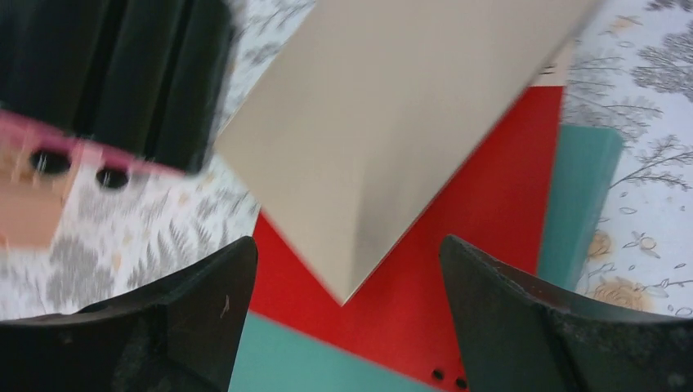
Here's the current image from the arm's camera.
Prompt: Tell me whether the beige folder at <388, 86> sits left of the fingers.
Response: nope

Prompt: The red folder at <391, 326> - right of the hand or not?
Response: yep

Prompt: How much reach is still needed along the approach axis to get level with the red folder at <391, 326>?
Response: roughly 0.010 metres

Prompt: Quick check: fingertips to the beige folder at <388, 86>, along the approach axis, how far?
Response: roughly 0.168 metres

